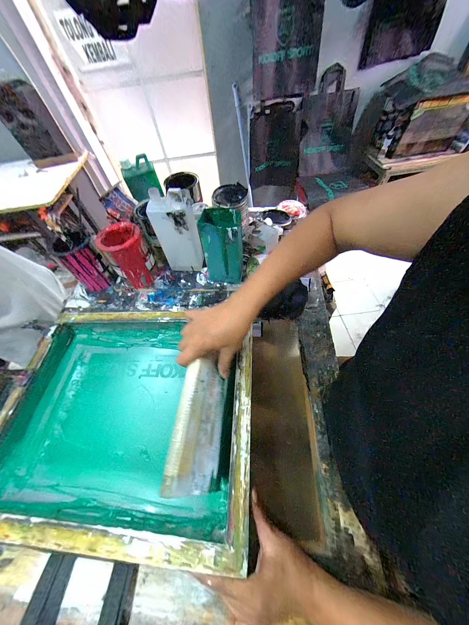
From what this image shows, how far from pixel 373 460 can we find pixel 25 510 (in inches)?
22.92

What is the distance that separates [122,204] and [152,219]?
0.18 metres

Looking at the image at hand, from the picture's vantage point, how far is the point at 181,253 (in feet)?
1.87

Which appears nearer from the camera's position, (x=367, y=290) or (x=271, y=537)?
(x=271, y=537)

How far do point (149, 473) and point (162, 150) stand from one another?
7.677ft

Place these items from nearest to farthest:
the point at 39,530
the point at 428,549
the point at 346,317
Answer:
the point at 428,549 < the point at 39,530 < the point at 346,317

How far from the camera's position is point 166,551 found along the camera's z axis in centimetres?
27.6

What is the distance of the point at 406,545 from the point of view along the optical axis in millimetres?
273

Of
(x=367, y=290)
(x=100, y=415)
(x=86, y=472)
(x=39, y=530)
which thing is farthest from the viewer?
(x=367, y=290)

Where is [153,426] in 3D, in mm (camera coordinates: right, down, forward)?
(-158, 222, 400)

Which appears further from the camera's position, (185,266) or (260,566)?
(185,266)

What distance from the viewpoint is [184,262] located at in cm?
60.0

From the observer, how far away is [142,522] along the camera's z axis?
0.32 metres

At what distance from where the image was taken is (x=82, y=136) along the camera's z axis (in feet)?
4.91

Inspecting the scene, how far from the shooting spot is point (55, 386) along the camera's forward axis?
0.46m

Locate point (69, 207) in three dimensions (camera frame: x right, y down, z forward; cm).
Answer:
(-119.9, -76.5, 149.7)

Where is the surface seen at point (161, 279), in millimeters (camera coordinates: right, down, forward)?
(-217, -99, 609)

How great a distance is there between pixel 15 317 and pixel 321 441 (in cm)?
82.1

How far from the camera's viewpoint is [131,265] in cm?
52.9

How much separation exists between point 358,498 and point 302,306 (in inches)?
15.05

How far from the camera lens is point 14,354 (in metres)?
0.63

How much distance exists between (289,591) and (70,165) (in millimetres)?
2177

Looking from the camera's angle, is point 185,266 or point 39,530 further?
point 185,266
